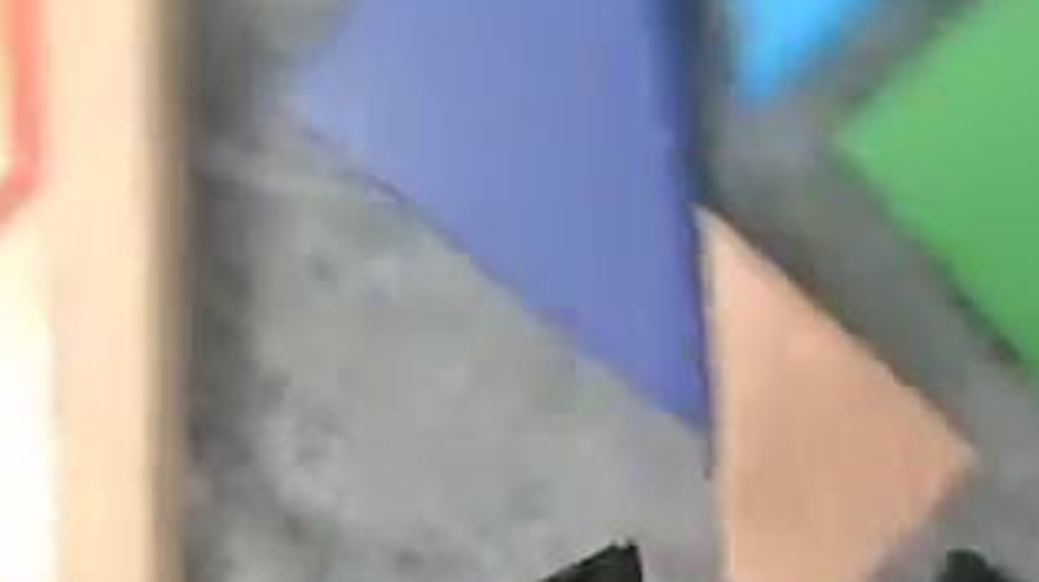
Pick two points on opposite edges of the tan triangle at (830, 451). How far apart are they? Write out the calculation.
Physical size ≈ 2.4 cm
Opposite edges: (716, 458), (967, 443)
Apparent size = √((967 - 716)² + (458 - 443)²) = 251 px
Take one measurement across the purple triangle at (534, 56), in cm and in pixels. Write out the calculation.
Physical size ≈ 3.3 cm
Opposite edges: (300, 72), (683, 47)
Apparent size = √((683 - 300)² + (72 - 47)²) = 384 px
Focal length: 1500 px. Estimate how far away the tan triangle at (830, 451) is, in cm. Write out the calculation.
Depth = focal length × physical size / apparent size = 1500 × 2.4 / 251 = 14.3 cm
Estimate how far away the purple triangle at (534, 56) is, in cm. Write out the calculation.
Depth = focal length × physical size / apparent size = 1500 × 3.3 / 384 = 12.9 cm
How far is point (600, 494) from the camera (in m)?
0.150
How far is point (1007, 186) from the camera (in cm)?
13.4
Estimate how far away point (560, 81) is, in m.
0.130
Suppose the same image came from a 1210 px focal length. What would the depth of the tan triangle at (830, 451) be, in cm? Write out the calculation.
Depth = focal length × physical size / apparent size = 1210 × 2.4 / 251 = 11.6 cm
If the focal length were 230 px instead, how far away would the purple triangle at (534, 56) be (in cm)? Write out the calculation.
Depth = focal length × physical size / apparent size = 230 × 3.3 / 384 = 2.0 cm
